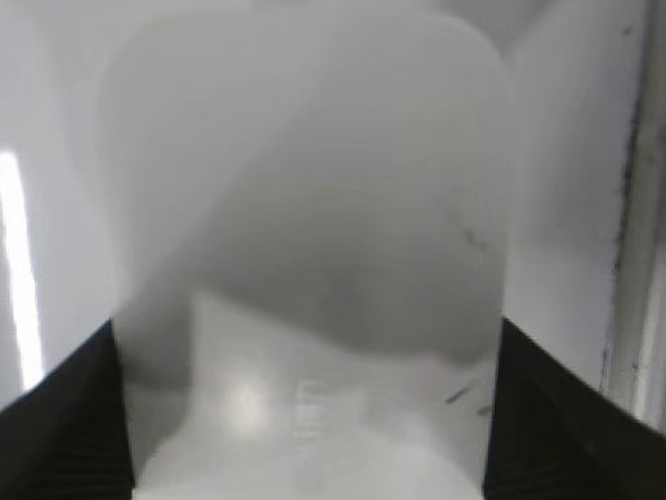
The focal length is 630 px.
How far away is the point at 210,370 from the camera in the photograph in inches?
3.98

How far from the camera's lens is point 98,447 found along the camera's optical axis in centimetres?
8.9

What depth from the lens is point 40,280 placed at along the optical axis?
8.71 inches

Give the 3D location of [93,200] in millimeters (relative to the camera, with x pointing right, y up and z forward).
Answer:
(-80, 17, 210)

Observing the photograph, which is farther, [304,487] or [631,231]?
[631,231]

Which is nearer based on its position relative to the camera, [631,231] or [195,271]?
[195,271]

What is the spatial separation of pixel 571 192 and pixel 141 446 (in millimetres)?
146

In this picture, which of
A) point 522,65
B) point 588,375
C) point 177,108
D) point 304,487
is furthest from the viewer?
point 588,375

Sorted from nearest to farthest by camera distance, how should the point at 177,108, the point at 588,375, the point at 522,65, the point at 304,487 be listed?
1. the point at 177,108
2. the point at 304,487
3. the point at 522,65
4. the point at 588,375

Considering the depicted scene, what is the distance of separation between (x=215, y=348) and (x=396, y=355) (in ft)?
0.094

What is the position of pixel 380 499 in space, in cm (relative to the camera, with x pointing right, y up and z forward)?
(0.9, -4.5, 11.7)

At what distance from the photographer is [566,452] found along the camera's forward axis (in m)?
0.083

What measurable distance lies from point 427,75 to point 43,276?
0.179m

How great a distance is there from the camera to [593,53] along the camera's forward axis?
182 mm

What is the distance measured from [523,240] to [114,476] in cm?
14.5

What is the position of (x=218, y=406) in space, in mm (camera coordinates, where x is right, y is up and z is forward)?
(-19, -25, 104)

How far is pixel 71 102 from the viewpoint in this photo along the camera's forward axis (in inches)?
7.85

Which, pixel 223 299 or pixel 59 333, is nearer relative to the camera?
pixel 223 299

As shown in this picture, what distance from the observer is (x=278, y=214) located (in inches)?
3.63

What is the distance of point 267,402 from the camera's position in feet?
0.343

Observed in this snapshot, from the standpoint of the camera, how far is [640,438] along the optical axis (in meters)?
0.081

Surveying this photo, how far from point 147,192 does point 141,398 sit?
37 mm
